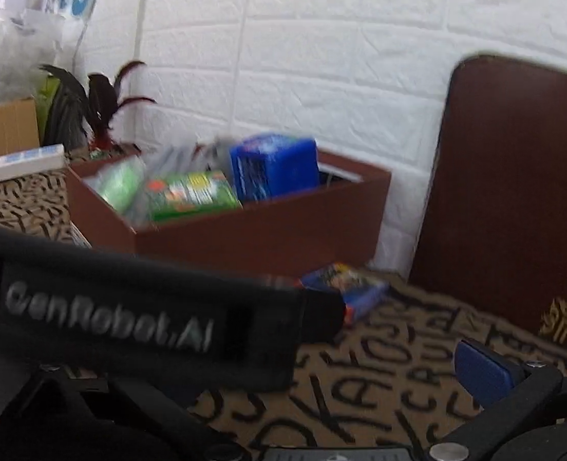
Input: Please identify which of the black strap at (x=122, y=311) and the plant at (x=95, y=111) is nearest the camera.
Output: the black strap
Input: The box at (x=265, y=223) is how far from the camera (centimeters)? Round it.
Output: 28 centimeters
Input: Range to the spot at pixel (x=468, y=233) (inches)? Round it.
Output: 14 inches
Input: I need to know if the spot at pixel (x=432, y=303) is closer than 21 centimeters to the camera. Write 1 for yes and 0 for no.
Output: 0
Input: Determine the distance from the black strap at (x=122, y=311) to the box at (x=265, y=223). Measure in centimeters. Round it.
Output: 22 centimeters
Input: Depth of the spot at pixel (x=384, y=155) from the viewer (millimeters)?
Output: 410 millimeters
